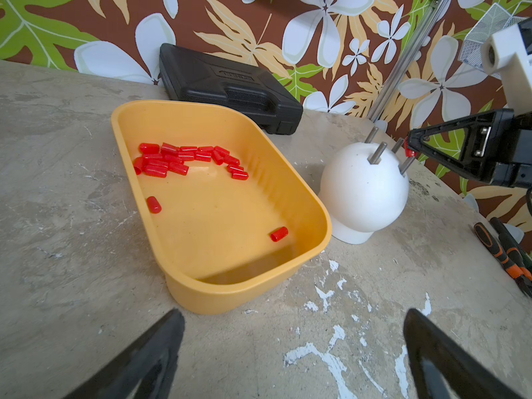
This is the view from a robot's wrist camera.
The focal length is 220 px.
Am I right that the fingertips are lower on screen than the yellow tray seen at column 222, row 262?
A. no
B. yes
B.
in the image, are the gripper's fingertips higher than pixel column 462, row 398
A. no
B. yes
B.
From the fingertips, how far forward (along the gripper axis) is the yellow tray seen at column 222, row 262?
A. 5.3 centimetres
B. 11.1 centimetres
B.
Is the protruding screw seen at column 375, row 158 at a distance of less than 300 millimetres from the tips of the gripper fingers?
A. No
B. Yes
B.
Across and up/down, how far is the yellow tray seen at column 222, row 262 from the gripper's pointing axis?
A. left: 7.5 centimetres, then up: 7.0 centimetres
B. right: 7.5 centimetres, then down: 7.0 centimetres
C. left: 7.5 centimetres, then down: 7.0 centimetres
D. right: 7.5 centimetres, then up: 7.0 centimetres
C.
